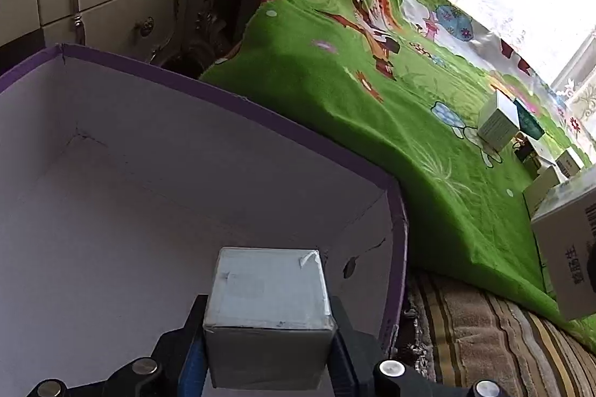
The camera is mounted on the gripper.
Distance of the white box seen at <270, 327> from the lens? Report lengths in m. 0.094m
How wide is the white box seen at <270, 327>, so I know how far to open the claw? Report lengths in m. 0.039m
